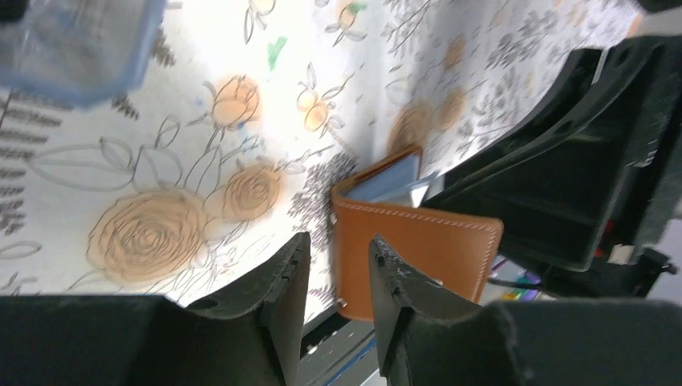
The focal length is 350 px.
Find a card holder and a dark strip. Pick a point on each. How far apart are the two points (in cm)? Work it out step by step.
Card holder: pixel (446, 241), depth ≈ 16.9 cm
Dark strip: pixel (22, 136), depth ≈ 8.7 cm
Difference in the image plane ≈ 13.8 cm
Depth difference = 16.9 − 8.7 = 8.2 cm
Total distance = √(difference in the image plane² + depth difference²) = √(13.8² + 8.2²) = 16.1 cm
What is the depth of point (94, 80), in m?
0.092
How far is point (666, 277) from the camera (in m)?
0.315
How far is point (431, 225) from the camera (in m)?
0.167
